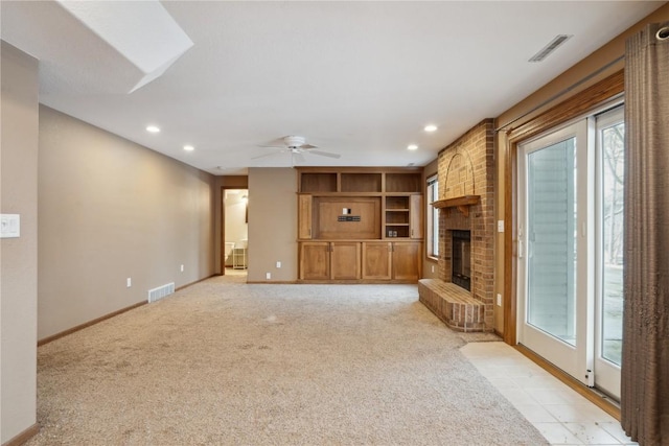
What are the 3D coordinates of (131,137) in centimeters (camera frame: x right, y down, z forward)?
(-266, -112, 457)

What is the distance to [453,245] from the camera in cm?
520

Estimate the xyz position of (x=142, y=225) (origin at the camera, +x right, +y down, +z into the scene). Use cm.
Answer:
(-280, 3, 509)

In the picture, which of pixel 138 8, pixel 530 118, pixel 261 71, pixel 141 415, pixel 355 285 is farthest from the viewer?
pixel 355 285

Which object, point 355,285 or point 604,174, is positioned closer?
point 604,174

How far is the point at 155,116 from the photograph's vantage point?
3.66 meters

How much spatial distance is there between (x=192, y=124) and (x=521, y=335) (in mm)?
4089

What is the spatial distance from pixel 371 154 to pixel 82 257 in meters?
4.21

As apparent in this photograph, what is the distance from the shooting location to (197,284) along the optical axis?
6.77m

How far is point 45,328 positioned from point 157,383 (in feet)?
5.79

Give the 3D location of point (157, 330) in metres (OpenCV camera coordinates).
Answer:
(-1.95, 1.19, 3.85)

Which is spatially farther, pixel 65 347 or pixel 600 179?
pixel 65 347

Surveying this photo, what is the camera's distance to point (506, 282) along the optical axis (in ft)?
11.3

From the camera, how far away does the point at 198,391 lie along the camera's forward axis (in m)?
2.44

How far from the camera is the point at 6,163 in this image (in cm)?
183

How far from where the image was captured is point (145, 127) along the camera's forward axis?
412 centimetres

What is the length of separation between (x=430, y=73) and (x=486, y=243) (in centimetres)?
199

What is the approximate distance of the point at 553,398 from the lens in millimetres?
2369

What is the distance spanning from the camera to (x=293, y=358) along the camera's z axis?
304 cm

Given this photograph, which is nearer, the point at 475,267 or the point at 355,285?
the point at 475,267

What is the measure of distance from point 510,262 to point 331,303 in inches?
105

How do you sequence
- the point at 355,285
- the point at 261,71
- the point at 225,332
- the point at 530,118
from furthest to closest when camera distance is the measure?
the point at 355,285, the point at 225,332, the point at 530,118, the point at 261,71

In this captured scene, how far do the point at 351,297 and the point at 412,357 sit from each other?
2641mm
